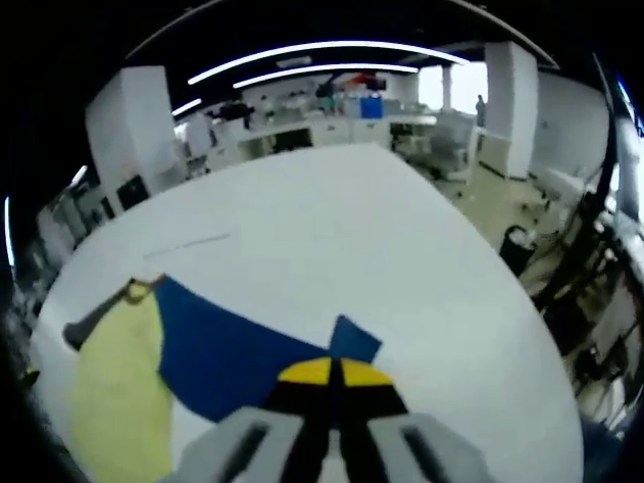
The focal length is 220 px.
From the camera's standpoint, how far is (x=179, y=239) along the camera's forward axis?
394mm

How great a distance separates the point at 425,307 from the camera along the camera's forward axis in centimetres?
20.1

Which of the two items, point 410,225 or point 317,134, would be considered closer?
point 410,225

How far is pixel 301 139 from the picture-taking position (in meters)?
2.934

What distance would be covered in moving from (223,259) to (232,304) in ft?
0.319

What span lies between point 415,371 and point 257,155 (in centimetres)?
276.9

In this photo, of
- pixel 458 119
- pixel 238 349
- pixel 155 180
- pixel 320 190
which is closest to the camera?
pixel 238 349

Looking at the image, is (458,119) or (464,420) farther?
(458,119)

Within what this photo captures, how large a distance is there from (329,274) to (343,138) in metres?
2.091

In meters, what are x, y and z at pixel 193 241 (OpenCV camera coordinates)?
(-0.256, -0.005, 0.373)

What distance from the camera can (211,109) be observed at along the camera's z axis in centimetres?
405.8

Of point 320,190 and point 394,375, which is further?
point 320,190

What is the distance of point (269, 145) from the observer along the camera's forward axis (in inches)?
114.27

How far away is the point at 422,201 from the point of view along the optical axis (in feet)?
1.171

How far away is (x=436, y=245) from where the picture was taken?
0.268m

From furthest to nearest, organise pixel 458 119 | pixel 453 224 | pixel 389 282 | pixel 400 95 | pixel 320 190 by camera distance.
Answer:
pixel 400 95 > pixel 458 119 > pixel 320 190 > pixel 453 224 > pixel 389 282

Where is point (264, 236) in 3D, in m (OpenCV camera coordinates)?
(-0.093, -0.009, 0.340)

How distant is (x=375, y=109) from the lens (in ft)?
6.365

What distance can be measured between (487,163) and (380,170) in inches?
142.55

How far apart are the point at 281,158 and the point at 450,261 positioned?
1.987 ft

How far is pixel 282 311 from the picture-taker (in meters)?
0.226

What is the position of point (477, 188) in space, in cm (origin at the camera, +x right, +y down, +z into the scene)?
(190.7, -71.0, 210.6)

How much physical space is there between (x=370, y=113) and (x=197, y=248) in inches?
88.92
